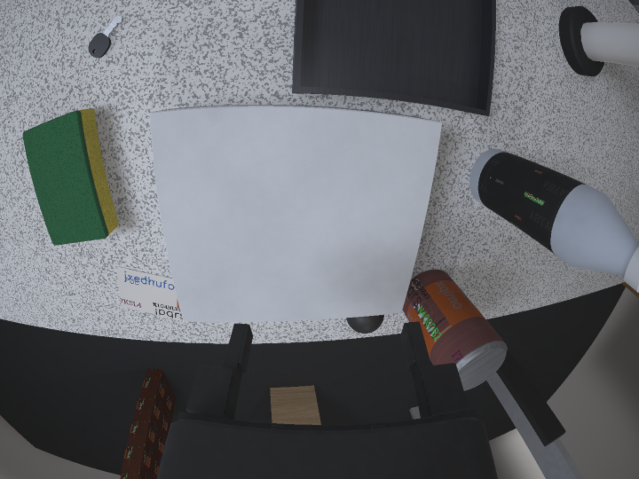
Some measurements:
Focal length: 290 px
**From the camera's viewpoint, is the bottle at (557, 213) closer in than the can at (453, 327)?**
Yep.

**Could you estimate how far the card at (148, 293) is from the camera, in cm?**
Approximately 26.5 cm.

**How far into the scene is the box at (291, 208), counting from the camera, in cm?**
Approximately 19.1 cm.

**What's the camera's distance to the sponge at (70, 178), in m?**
Approximately 0.175 m.

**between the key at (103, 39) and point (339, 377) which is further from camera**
Point (339, 377).

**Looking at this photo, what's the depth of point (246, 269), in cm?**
Approximately 20.6 cm.

